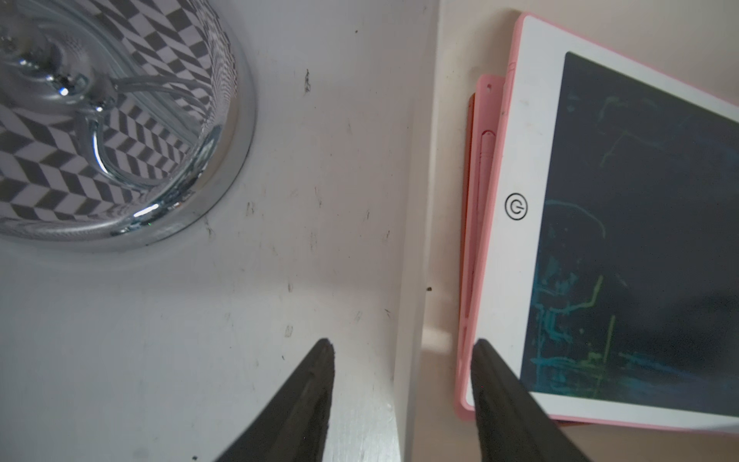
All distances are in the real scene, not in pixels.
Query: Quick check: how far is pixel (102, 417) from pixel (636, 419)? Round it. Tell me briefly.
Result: Between pixel (102, 417) and pixel (636, 419), the distance is 29 centimeters.
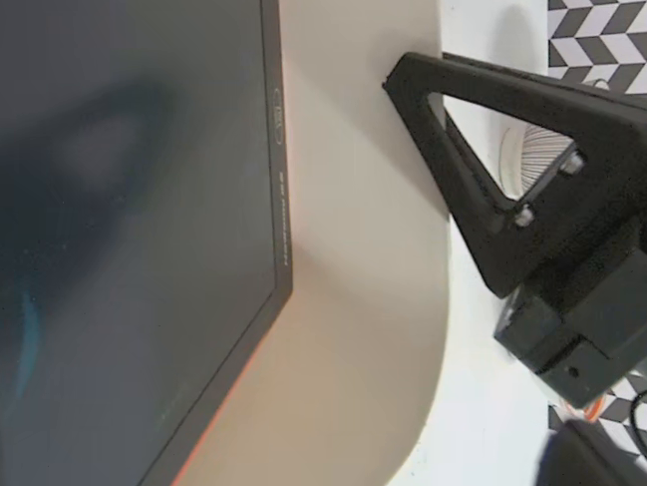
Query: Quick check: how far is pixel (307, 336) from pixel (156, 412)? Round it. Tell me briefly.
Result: Between pixel (307, 336) and pixel (156, 412), the distance is 12 centimeters.
